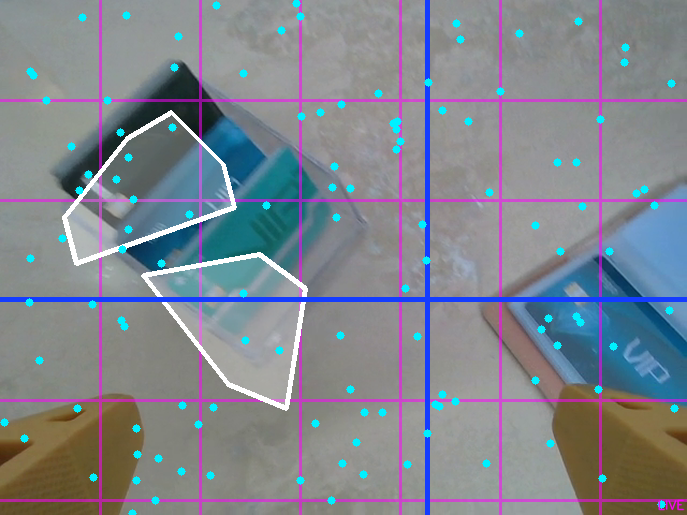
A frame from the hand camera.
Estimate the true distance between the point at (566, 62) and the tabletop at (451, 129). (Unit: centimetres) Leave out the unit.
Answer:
9.8
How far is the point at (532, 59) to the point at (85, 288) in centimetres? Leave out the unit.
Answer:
34.2
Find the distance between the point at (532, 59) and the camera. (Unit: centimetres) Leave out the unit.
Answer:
29.5
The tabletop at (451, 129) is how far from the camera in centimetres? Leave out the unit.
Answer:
28.0
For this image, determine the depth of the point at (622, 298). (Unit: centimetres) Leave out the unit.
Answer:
21.6
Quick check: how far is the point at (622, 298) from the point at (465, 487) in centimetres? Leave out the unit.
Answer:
12.5
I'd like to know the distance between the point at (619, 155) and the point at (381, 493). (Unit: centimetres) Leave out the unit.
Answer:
24.3
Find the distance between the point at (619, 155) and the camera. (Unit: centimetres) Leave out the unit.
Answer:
25.9
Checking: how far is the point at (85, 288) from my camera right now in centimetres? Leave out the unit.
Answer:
26.6
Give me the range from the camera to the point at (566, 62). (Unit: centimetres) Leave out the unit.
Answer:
29.0
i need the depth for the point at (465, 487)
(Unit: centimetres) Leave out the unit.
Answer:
20.1
